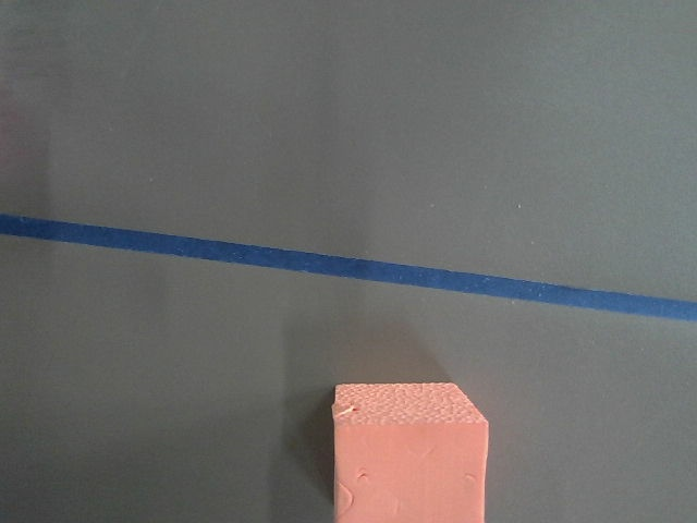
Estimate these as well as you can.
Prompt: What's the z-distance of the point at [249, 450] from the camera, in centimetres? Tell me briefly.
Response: Maybe 25.0 cm.

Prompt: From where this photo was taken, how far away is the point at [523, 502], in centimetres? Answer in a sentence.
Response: I'd estimate 25.2 cm.

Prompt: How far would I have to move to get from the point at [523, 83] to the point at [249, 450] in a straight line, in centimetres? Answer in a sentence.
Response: I'd say 22.6 cm.

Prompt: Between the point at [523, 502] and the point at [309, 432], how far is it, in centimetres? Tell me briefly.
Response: About 11.2 cm.

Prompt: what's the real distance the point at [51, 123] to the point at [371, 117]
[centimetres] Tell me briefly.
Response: Somewhere around 15.8 cm.

